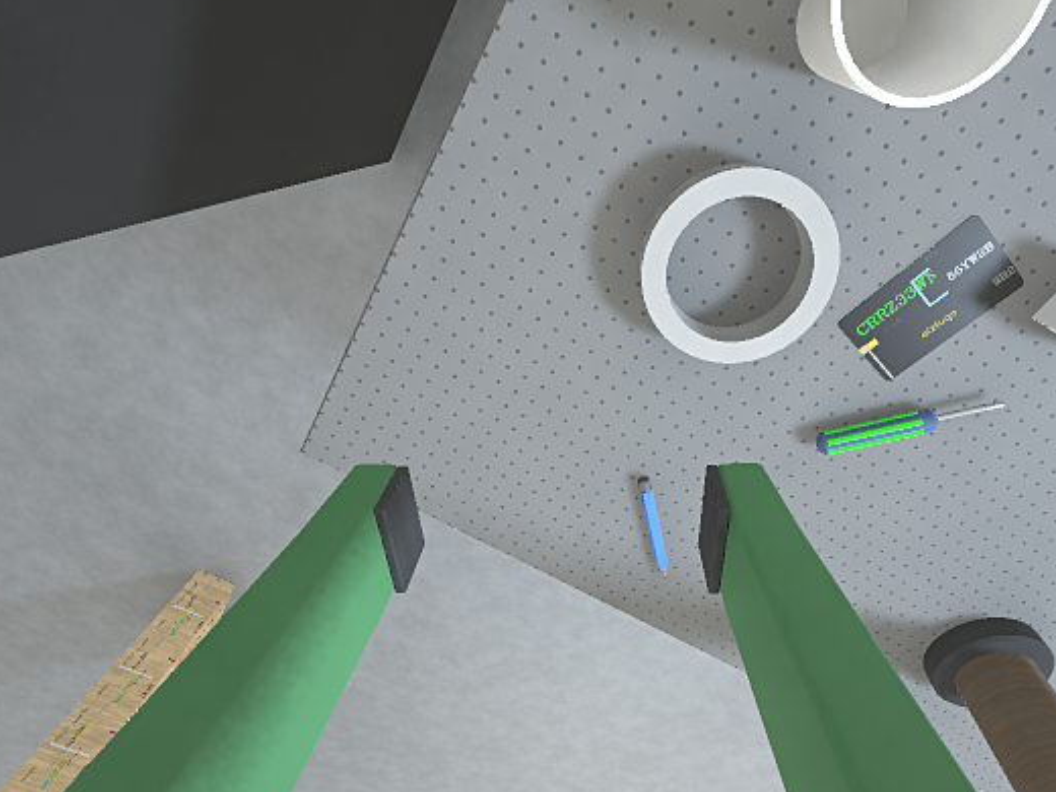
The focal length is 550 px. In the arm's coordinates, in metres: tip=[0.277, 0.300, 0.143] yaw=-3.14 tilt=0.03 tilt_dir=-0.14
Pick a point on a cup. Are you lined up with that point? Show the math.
Cup: at (925, 11)
Spot straight below the gripper: (595, 262)
Error right in the picture ≈ 0.143 m
Error up in the picture ≈ 0.111 m
Picture right, in the arm's axes = (cos(yaw), sin(yaw)) = (cos(-3.14), sin(-3.14)) = (-1.000, -0.002)
Picture up, in the arm's axes = (-sin(yaw), cos(yaw)) = (0.002, -1.000)
Move = error right × picture right + error up × picture up = 0.143 × (-1.000, -0.002) + 0.111 × (0.002, -1.000) = (-0.143, -0.111) m
Target = tip + move = (0.277, 0.300) + (-0.143, -0.111) = (0.134, 0.189) m
Distance to move = √((-0.143)² + (-0.111)²) = 0.181 m
Lined up (within 0.02 m)? 0.181 ≥ 0.02, so no
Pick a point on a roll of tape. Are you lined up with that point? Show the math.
Roll of tape: at (795, 301)
Spot straight below the gripper: (595, 262)
Error right in the picture ≈ 0.110 m
Error up in the picture ≈ -0.017 m
Picture right, in the arm's axes = (cos(yaw), sin(yaw)) = (cos(-3.14), sin(-3.14)) = (-1.000, -0.002)
Picture up, in the arm's axes = (-sin(yaw), cos(yaw)) = (0.002, -1.000)
Move = error right × picture right + error up × picture up = 0.110 × (-1.000, -0.002) + (-0.017) × (0.002, -1.000) = (-0.110, 0.017) m
Target = tip + move = (0.277, 0.300) + (-0.110, 0.017) = (0.167, 0.317) m
Distance to move = √((-0.110)² + 0.017²) = 0.111 m
Lined up (within 0.02 m)? 0.111 ≥ 0.02, so no
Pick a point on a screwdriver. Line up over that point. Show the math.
Screwdriver: at (890, 429)
Spot straight below the gripper: (595, 262)
Error right in the picture ≈ 0.182 m
Error up in the picture ≈ -0.098 m
Picture right, in the arm's axes = (cos(yaw), sin(yaw)) = (cos(-3.14), sin(-3.14)) = (-1.000, -0.002)
Picture up, in the arm's axes = (-sin(yaw), cos(yaw)) = (0.002, -1.000)
Move = error right × picture right + error up × picture up = 0.182 × (-1.000, -0.002) + (-0.098) × (0.002, -1.000) = (-0.182, 0.098) m
Target = tip + move = (0.277, 0.300) + (-0.182, 0.098) = (0.095, 0.398) m
Distance to move = √((-0.182)² + 0.098²) = 0.207 m
Lined up before the move (within 0.02 m)? 0.207 ≥ 0.02, so no
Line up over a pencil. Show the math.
Pencil: at (652, 522)
Spot straight below the gripper: (595, 262)
Error right in the picture ≈ 0.040 m
Error up in the picture ≈ -0.181 m
Picture right, in the arm's axes = (cos(yaw), sin(yaw)) = (cos(-3.14), sin(-3.14)) = (-1.000, -0.002)
Picture up, in the arm's axes = (-sin(yaw), cos(yaw)) = (0.002, -1.000)
Move = error right × picture right + error up × picture up = 0.040 × (-1.000, -0.002) + (-0.181) × (0.002, -1.000) = (-0.040, 0.181) m
Target = tip + move = (0.277, 0.300) + (-0.040, 0.181) = (0.237, 0.481) m
Distance to move = √((-0.040)² + 0.181²) = 0.185 m
Lined up before the move (within 0.02 m)? 0.185 ≥ 0.02, so no
